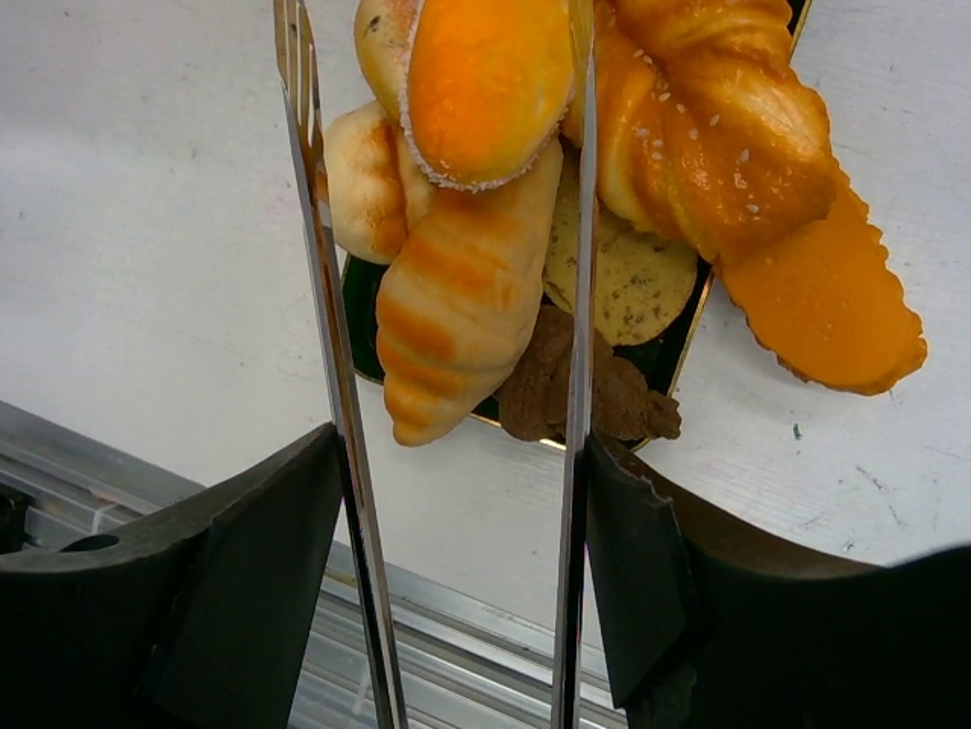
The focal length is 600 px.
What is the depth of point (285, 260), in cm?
35.4
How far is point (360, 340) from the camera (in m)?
0.34
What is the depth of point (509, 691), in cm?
35.8
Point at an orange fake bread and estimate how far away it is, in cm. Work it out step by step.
Location: (460, 295)
Edge pixels: (384, 277), (539, 301)
Size in pixels = sqrt((539 - 384)^2 + (301 - 277)^2) = 157 px
True size ≈ 6.7 cm
Depth = focal length * true size / size in pixels = 600 * 6.7 / 157 = 25.6 cm
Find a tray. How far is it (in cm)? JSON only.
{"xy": [659, 357], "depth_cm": 30.2}
